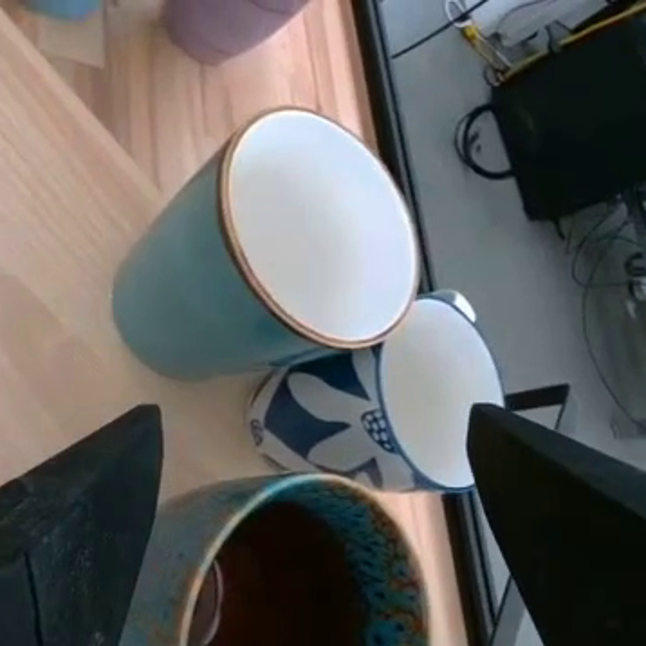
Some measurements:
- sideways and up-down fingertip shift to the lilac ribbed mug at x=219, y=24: Left 4 cm; up 11 cm
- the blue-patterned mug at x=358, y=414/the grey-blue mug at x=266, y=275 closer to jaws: The grey-blue mug
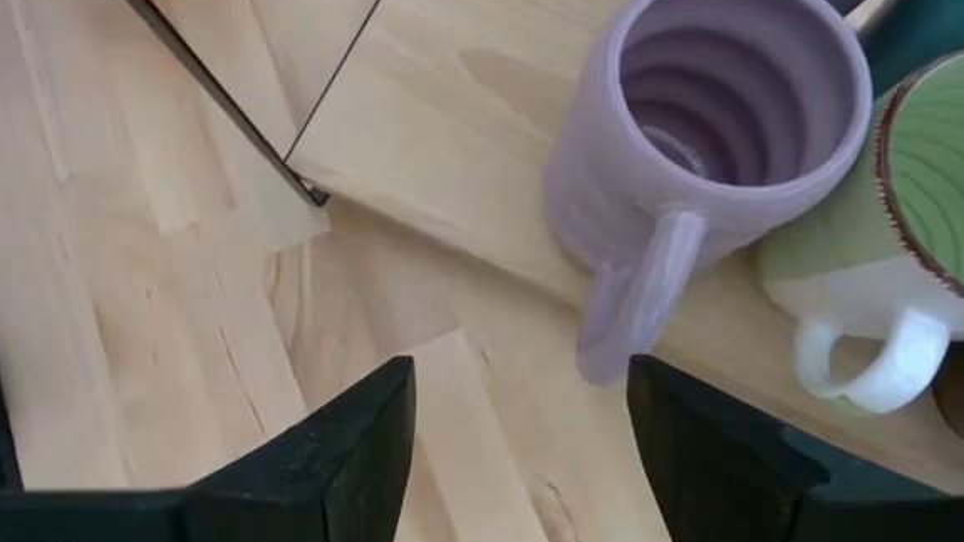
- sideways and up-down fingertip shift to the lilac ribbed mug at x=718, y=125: Right 8 cm; up 4 cm
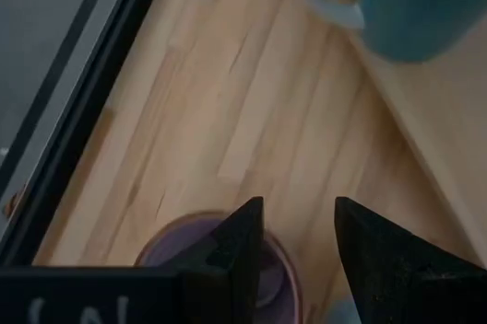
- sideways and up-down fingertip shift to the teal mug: Right 6 cm; up 7 cm
